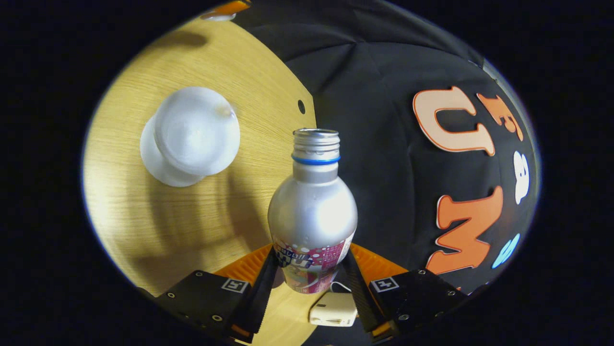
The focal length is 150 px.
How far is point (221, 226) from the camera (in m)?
0.161
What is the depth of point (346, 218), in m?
0.087
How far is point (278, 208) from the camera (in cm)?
8.8
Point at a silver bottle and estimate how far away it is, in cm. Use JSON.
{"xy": [312, 207], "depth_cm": 8.2}
